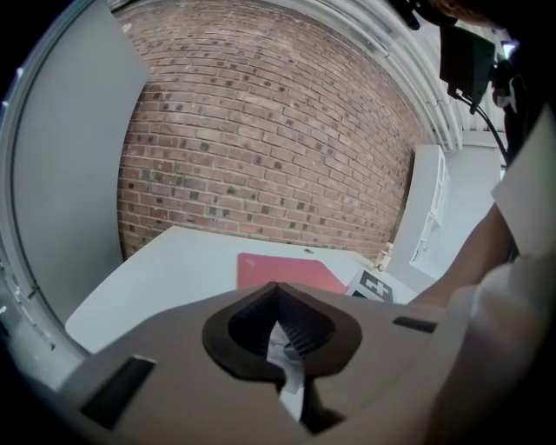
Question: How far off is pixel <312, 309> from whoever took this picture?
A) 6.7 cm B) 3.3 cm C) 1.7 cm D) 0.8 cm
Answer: A

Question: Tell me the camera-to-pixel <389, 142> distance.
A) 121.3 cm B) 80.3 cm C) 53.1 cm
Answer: B

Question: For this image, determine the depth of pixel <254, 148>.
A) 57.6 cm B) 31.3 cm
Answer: A

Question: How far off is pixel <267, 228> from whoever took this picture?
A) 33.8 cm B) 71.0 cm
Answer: B

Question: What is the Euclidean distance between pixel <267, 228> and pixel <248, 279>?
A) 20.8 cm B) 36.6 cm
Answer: B

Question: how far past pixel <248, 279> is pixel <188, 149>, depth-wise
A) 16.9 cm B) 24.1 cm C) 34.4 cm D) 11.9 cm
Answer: D

